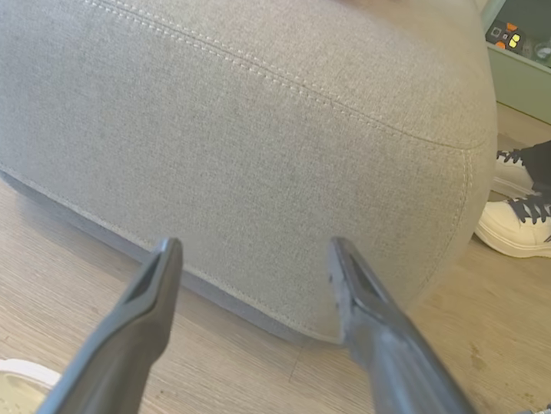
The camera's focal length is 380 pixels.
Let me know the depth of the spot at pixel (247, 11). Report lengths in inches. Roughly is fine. I'd estimate 12 inches.
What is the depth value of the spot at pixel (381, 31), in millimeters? Maybe 318 millimeters.
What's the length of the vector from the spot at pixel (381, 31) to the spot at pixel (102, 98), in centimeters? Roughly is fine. Best guess: 24 centimeters.
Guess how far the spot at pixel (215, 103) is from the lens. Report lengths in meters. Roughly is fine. Roughly 0.28 meters from the viewpoint.
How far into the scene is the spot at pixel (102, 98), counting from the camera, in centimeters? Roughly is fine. About 31 centimeters from the camera.
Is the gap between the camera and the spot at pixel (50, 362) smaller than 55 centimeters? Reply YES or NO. YES
